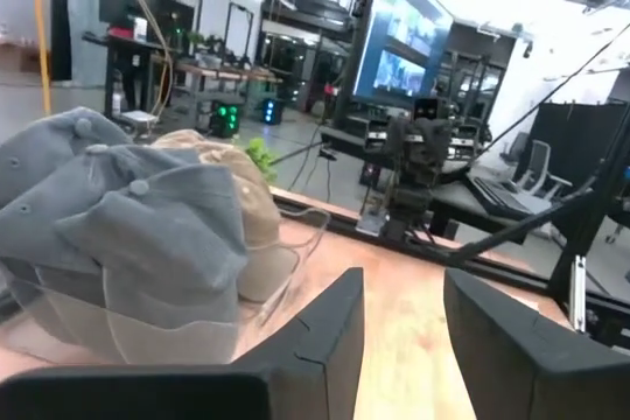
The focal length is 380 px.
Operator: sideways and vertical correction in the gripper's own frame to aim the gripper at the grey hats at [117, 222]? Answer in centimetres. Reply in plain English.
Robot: To center the grey hats at [117, 222] on the tool axis, the gripper moves 19cm left and 4cm down.
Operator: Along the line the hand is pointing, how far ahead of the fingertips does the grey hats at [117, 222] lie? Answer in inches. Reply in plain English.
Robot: Projected onto the approach axis, the distance from the fingertips to the grey hats at [117, 222] comes to 6in.
